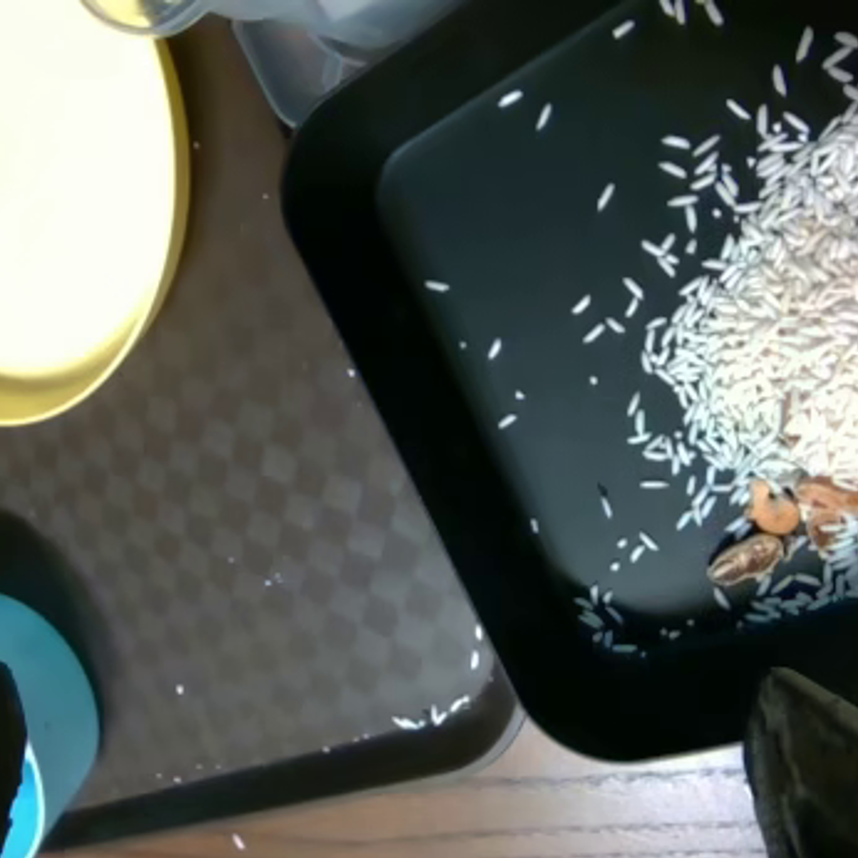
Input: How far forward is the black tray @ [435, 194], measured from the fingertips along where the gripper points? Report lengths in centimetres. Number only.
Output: 16.9
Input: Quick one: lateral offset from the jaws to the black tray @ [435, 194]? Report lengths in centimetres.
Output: 1.6 to the right
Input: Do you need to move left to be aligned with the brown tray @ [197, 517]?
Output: Yes.
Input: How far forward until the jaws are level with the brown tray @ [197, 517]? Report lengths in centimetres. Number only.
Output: 18.6
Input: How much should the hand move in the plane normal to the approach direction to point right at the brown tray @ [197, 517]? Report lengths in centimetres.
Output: 6.6 to the left, then 7.6 down
